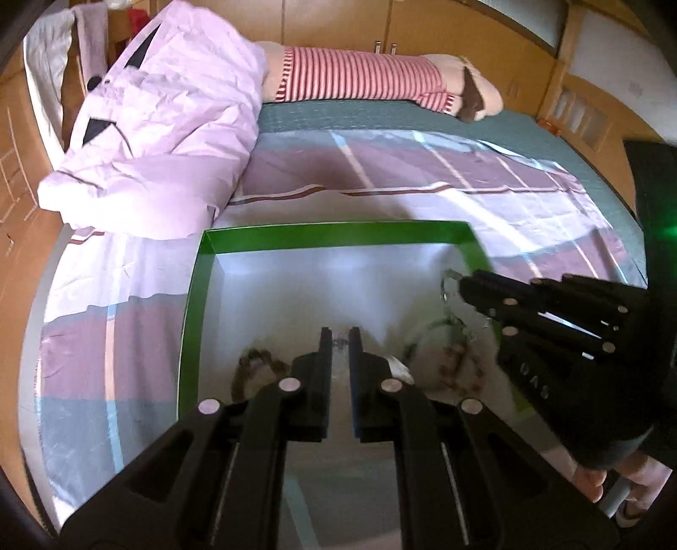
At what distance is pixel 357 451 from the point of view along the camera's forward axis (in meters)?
0.184

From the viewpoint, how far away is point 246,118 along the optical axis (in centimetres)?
37.4

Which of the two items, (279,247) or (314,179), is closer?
(279,247)

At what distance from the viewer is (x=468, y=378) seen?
0.712 feet

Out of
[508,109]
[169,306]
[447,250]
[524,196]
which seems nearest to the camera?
[169,306]

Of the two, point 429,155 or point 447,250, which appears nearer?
point 447,250

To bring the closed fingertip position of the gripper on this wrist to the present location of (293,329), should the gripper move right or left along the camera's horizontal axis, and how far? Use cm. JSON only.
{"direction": "left", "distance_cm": 4.4}

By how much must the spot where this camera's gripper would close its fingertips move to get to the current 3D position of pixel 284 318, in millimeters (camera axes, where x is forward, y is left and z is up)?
(123, 54, -15)

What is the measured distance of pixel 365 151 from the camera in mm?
457

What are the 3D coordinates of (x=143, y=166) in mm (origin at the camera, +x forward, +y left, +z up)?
(255, 260, 137)

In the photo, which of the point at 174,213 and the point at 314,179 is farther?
the point at 314,179

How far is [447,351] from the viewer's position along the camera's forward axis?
9.42 inches

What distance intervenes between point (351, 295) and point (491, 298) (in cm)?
15.8

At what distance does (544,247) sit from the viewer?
356 millimetres

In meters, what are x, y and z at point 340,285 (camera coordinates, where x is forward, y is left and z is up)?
(0.280, -0.002, -0.018)

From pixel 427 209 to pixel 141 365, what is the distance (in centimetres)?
43.1

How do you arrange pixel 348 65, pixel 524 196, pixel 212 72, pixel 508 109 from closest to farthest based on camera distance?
pixel 212 72, pixel 524 196, pixel 348 65, pixel 508 109

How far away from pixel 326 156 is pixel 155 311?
0.369 meters

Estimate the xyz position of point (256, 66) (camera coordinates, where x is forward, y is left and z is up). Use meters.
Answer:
(0.416, 0.177, 0.439)

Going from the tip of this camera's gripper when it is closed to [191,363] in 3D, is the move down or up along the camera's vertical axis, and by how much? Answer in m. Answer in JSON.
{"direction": "down", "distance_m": 0.039}

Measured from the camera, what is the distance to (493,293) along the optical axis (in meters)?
0.137

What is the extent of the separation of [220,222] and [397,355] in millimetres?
278

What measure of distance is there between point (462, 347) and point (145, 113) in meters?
0.492

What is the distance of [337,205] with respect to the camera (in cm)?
35.8

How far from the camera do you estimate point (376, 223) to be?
24.6cm

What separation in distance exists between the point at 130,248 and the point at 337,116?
53.2 cm

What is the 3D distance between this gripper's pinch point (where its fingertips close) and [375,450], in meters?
0.138
